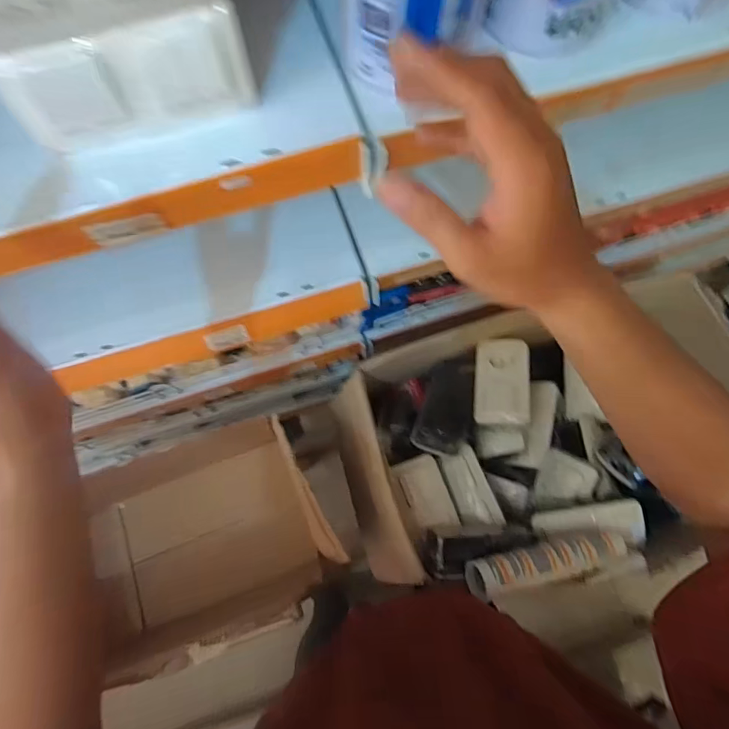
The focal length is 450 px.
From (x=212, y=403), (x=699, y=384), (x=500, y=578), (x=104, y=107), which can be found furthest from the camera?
(x=212, y=403)

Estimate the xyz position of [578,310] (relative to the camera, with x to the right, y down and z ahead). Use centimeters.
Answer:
(11.6, -2.9, 24.3)

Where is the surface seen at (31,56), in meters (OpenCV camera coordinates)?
(-0.188, -0.175, 0.255)

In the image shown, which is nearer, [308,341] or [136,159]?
[136,159]

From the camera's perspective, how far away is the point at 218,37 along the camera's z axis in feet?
0.92

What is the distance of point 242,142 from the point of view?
1.245ft

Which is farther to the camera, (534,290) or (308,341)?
(308,341)

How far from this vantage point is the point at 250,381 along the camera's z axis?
77.0 cm

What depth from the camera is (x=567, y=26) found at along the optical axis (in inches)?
13.05

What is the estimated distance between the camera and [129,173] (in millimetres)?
347

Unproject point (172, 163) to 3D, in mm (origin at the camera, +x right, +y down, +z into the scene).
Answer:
(-153, -160, 359)

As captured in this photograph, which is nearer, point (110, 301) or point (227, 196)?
point (227, 196)

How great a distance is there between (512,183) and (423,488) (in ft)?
1.81

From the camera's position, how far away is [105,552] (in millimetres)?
733

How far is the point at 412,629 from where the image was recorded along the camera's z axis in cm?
45.8

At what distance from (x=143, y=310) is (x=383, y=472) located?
38.4 cm

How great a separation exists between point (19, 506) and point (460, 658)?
32.7cm

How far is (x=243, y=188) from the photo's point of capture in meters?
0.33

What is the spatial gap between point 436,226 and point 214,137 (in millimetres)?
246

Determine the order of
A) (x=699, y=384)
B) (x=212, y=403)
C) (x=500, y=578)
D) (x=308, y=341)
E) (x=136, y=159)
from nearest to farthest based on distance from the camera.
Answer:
(x=699, y=384), (x=136, y=159), (x=500, y=578), (x=308, y=341), (x=212, y=403)

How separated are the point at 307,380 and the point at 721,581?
727 millimetres

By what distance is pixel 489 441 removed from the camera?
0.73 meters

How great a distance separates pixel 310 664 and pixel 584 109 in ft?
1.99
